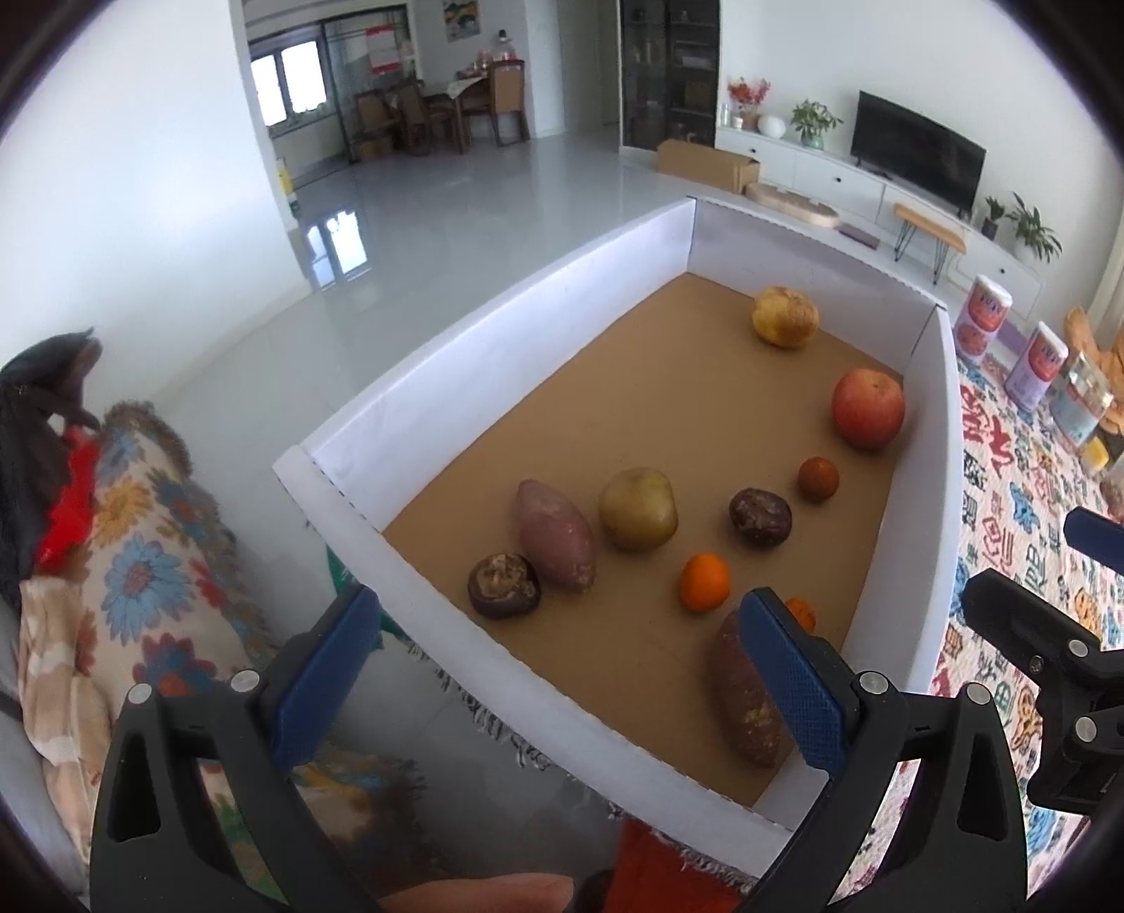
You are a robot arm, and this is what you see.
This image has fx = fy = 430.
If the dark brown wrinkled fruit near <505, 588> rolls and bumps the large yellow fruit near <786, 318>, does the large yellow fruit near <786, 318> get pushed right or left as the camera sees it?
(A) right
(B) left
(A)
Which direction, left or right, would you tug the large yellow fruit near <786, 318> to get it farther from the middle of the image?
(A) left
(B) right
(B)
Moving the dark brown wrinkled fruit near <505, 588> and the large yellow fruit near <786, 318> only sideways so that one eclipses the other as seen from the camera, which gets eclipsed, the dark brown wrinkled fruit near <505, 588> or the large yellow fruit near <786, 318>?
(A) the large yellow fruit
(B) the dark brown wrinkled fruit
(A)
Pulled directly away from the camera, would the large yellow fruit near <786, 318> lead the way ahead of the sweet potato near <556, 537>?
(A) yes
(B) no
(A)
